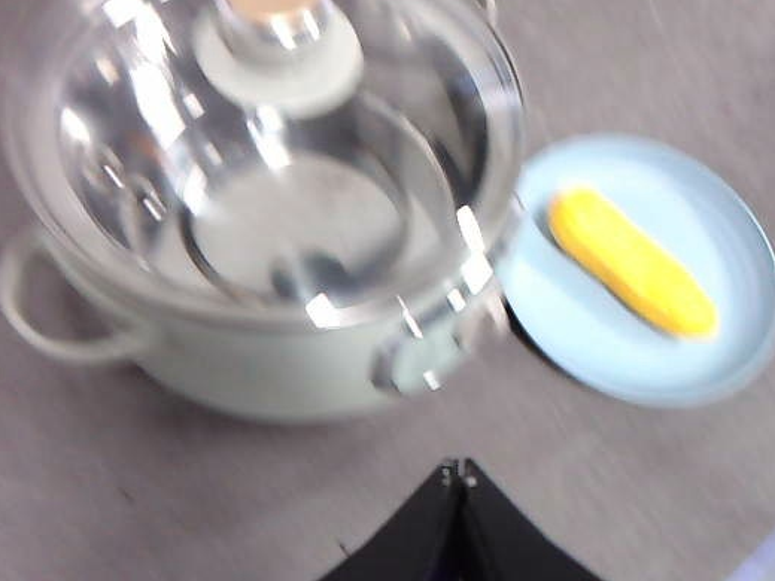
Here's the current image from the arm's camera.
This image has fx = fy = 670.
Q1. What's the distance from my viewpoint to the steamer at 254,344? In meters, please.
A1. About 0.297 meters from the camera.

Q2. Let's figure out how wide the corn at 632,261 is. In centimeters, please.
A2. Looks like 4.5 centimeters.

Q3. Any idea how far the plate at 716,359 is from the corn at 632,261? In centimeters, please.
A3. About 8.7 centimeters.

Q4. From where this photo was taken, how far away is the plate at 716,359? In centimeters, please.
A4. I'd estimate 45.6 centimeters.

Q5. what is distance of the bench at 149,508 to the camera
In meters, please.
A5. 0.381 meters from the camera.

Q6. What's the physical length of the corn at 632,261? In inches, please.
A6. It comes to about 5.7 inches.

